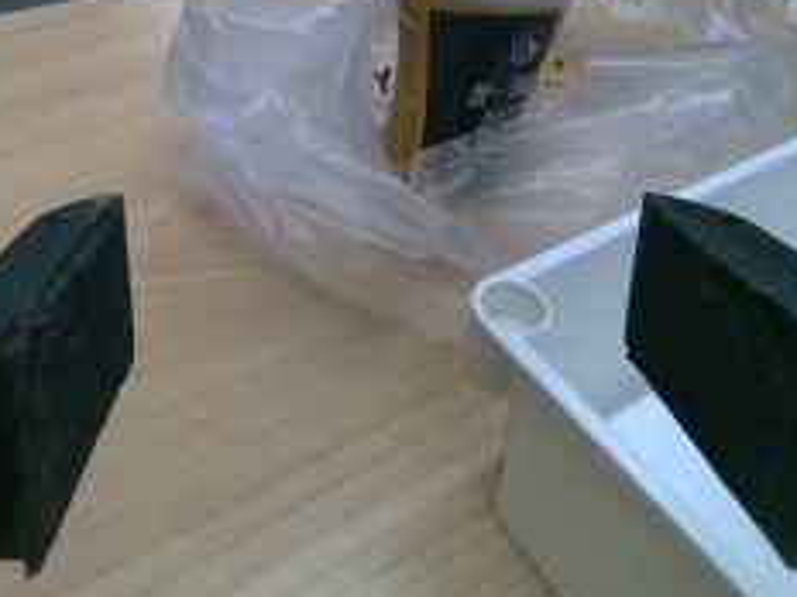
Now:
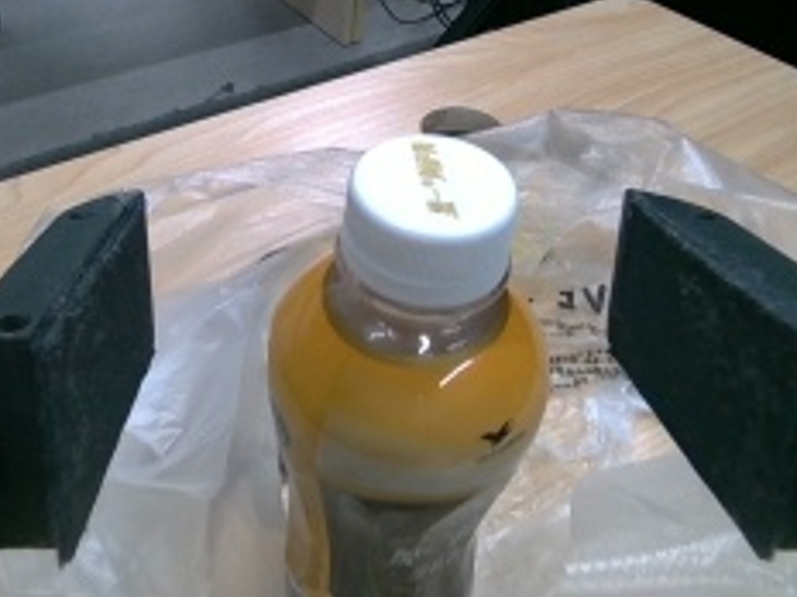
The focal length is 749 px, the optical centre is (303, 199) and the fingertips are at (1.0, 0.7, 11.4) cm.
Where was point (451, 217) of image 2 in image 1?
out of view
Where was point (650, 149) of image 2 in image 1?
out of view
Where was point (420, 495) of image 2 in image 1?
[499, 8]
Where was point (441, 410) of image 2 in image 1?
out of view
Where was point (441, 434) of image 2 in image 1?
out of view
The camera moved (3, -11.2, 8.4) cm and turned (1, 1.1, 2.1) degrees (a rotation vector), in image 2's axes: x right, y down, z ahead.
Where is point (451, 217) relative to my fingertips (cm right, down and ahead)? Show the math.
Same point in image 1: out of view, so can't triangulate
Depth ≈ 12.3 cm
Right of the camera = (x − centre x) × depth / focal length = (451 − 303) × 12.3 / 749 = 2.4 cm
Down from the camera = (y − centre y) × depth / focal length = (217 − 199) × 12.3 / 749 = 0.3 cm
From the fingertips = (right, down, depth) − fingertips = (2.4, 0.3, 12.3) − (1.0, 0.7, 11.4) = (1.4, -0.4, 0.9) cm
Between the fingers? maybe
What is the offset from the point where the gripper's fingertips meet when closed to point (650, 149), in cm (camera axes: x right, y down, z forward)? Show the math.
Same point in image 1: out of view, so can't triangulate
Depth ≈ 28.0 cm
Right of the camera = (x − centre x) × depth / focal length = (650 − 303) × 28.0 / 749 = 13.0 cm
Down from the camera = (y − centre y) × depth / focal length = (149 − 199) × 28.0 / 749 = -1.9 cm
From the fingertips = (right, down, depth) − fingertips = (13.0, -1.9, 28.0) − (1.0, 0.7, 11.4) = (12.0, -2.6, 16.6) cm
Between the fingers? no
